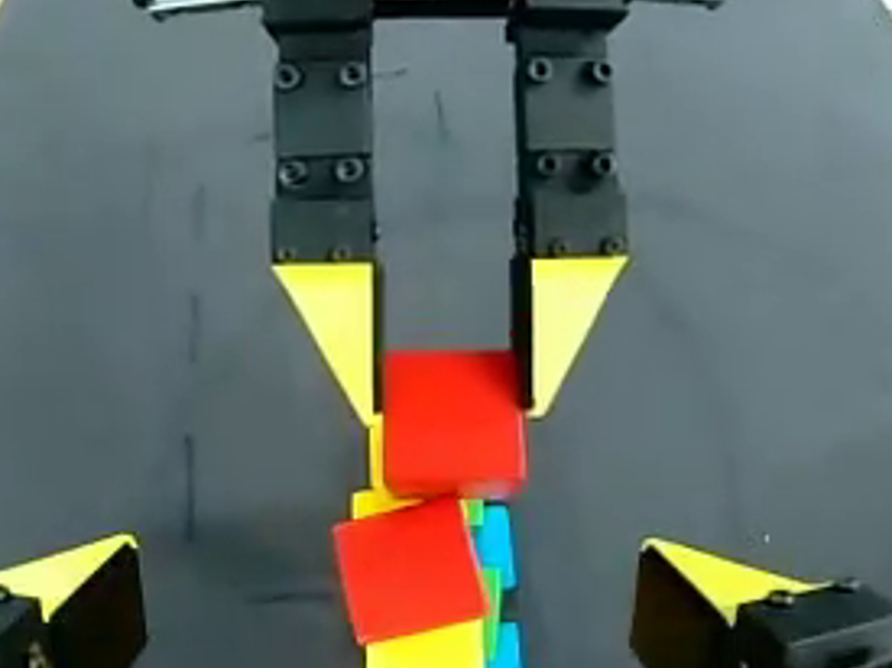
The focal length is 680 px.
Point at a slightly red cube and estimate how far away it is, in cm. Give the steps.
Pixel: (452, 400)
Endpoints: (454, 351), (454, 494)
Apparent span = 494 - 351 = 143 px
Physical span ≈ 3.3 cm
Depth = focal length * physical span / apparent span = 680 * 3.3 / 143 = 15.7 cm
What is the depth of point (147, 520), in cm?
27.7
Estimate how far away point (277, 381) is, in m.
0.30
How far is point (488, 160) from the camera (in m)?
0.34
